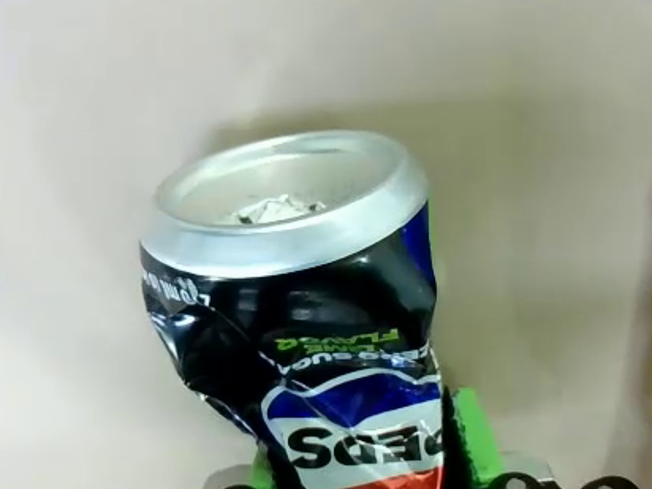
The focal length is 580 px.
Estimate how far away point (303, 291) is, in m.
0.09
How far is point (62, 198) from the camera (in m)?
0.12
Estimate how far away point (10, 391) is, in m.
0.15
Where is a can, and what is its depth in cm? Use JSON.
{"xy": [290, 284], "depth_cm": 8.6}
